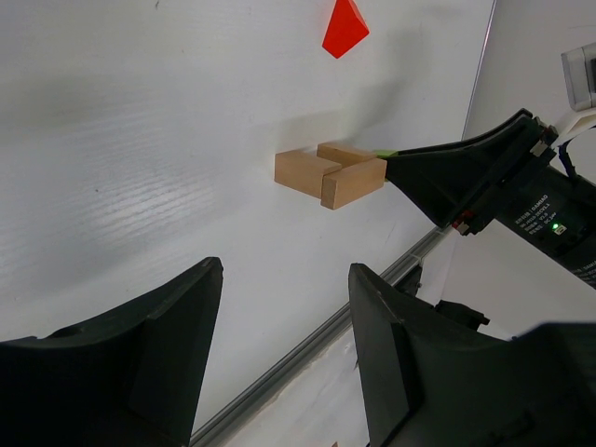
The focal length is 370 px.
How wide must the gripper open to fit around the long tan wooden block near x=350, y=183 (millimetres)? Leave out the unit.
27
What's the distance to the long tan wooden block near x=350, y=183 from the camera position (millimetres)? Leave out the unit.
282
How far is the tan plank near x=346, y=155 from where the picture was taken (millimetres)? Leave out the unit.
321
